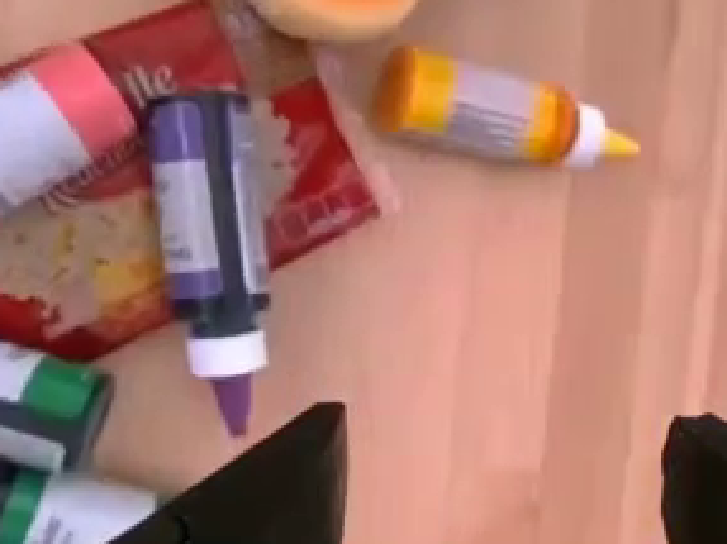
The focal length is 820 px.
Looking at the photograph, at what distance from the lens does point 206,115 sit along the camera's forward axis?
279 millimetres

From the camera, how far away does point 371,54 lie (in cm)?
34.5

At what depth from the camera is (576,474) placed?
1.237ft

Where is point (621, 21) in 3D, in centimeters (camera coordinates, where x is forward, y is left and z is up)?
(38.7, -12.3, 11.9)

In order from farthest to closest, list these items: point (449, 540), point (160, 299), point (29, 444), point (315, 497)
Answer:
point (449, 540) > point (160, 299) > point (29, 444) > point (315, 497)

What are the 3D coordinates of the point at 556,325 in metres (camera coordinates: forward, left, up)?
(0.374, -0.089, -0.025)

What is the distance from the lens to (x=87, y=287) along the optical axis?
0.298 m

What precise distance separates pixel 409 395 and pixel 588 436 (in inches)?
3.75

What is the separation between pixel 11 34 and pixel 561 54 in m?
0.227

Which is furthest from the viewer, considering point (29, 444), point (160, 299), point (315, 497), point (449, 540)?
point (449, 540)

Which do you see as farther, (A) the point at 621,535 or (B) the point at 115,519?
(A) the point at 621,535

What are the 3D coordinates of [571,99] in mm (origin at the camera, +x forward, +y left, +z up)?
(349, -89, 74)

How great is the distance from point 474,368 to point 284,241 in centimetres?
10.4

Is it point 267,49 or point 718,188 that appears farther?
point 718,188

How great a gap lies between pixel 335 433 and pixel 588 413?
30.8 cm

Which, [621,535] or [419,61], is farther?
[621,535]

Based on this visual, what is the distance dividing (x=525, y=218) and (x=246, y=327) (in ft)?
0.479

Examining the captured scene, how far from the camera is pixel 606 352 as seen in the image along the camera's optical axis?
0.383 meters

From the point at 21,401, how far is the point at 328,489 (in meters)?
0.202

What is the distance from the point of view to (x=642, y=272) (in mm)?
390

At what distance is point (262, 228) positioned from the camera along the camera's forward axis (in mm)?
289

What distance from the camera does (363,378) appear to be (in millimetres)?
344

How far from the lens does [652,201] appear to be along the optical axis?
39.2cm
